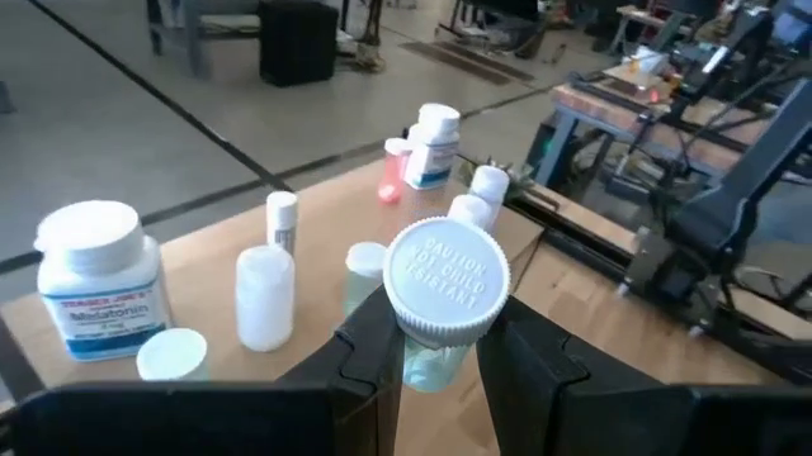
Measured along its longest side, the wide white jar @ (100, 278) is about 0.09 metres.
